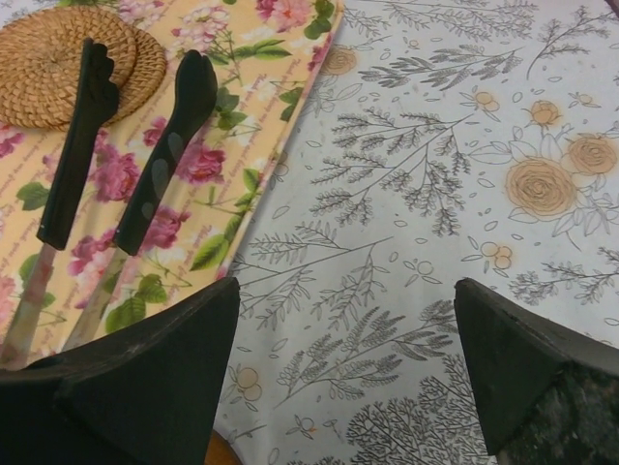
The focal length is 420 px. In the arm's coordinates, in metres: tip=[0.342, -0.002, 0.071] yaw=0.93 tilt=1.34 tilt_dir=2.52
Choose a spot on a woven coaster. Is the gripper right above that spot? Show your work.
Woven coaster: pixel (23, 72)
Going straight down, the gripper lands at: (355, 334)
Error right in the picture ≈ -0.218 m
Error up in the picture ≈ 0.170 m
Picture right, in the arm's axes = (cos(yaw), sin(yaw)) = (cos(0.93), sin(0.93)) = (0.598, 0.802)
Picture up, in the arm's axes = (-sin(yaw), cos(yaw)) = (-0.802, 0.598)
Move = error right * picture right + error up * picture up = -0.218 * (0.598, 0.802) + 0.170 * (-0.802, 0.598) = (-0.267, -0.073) m
Target = tip + move = (0.342, -0.002) + (-0.267, -0.073) = (0.075, -0.075) m
Length of the move = sqrt((-0.267)^2 + (-0.073)^2) = 0.277 m
Lined up (within 0.02 m)? 0.277 >= 0.02, so no
